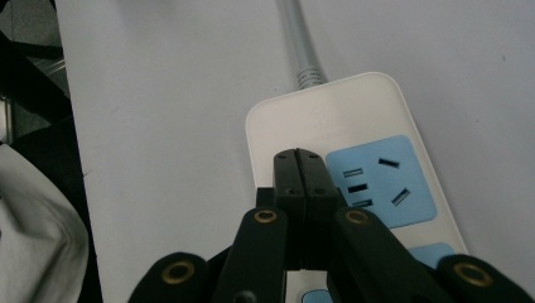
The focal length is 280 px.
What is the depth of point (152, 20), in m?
0.204
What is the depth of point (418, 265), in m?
0.052
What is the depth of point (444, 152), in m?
0.132
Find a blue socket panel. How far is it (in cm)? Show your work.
Location: (379, 181)
Edge pixels: (370, 143), (391, 228)
Size in the image = √((391 − 370)² + (228 − 143)²) = 88 px
True size ≈ 3.3 cm
Distance from the camera = focal length × true size / size in the image = 280 × 3.3 / 88 = 10.5 cm
